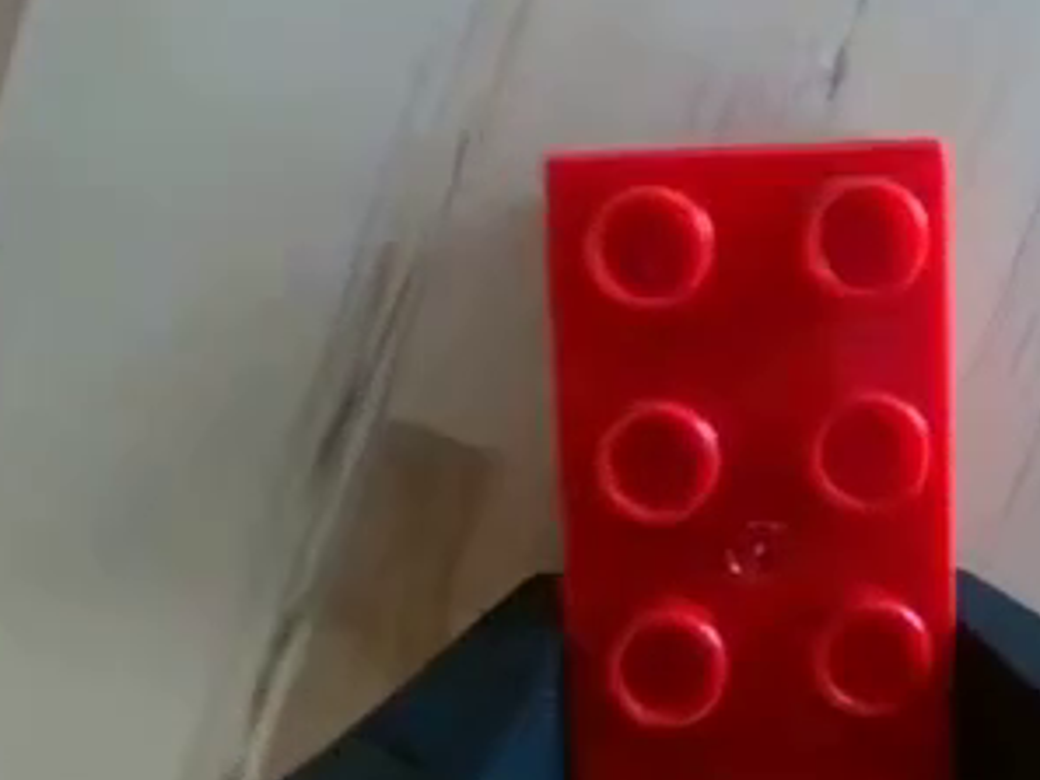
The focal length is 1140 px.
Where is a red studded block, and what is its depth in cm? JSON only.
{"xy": [747, 260], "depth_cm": 8.8}
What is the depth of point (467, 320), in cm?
10.8
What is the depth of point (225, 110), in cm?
10.6
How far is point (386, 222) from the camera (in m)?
0.108
